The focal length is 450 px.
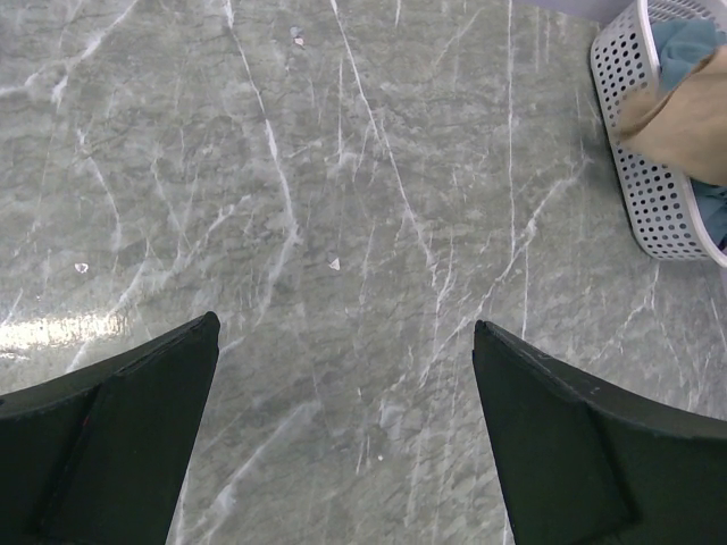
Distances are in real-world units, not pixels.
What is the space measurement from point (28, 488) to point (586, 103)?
0.636m

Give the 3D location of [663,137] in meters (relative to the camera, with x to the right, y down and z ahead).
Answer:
(0.307, -0.140, 0.447)

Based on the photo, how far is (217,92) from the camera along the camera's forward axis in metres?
0.340

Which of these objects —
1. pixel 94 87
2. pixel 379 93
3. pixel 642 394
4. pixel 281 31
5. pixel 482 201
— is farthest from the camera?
pixel 642 394

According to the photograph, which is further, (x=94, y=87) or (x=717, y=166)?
(x=717, y=166)

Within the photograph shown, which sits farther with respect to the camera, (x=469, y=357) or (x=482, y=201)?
(x=482, y=201)

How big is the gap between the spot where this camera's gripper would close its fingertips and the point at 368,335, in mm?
221

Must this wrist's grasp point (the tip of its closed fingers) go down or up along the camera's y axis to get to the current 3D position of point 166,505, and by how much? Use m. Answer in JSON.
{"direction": "down", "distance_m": 0.041}

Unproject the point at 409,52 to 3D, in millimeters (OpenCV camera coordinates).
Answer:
(47, -218, 432)

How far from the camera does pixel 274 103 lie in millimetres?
360

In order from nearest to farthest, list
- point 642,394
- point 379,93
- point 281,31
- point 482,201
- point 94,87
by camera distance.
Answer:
point 94,87 < point 281,31 < point 379,93 < point 482,201 < point 642,394

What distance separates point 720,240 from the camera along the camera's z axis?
0.510 metres

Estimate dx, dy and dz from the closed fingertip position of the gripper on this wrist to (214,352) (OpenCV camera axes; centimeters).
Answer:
(-4.4, 0.8, 0.1)

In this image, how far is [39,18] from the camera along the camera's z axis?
0.292 meters

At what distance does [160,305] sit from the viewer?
300mm

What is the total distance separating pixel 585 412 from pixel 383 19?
0.441 m

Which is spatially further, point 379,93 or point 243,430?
point 379,93

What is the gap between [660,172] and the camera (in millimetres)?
491

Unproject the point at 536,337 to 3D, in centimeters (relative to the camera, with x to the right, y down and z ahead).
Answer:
(17.8, 6.4, 45.2)

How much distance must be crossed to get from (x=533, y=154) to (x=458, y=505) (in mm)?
366

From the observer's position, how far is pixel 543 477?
91 millimetres

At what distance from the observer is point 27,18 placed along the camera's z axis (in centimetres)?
28.9

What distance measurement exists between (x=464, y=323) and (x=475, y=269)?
0.178ft

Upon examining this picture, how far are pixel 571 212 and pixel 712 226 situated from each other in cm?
16.1

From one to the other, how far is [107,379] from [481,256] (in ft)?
1.264

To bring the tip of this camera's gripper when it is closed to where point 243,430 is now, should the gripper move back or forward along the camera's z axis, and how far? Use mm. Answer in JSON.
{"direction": "forward", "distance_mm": 163}

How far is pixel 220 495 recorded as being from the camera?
0.299m
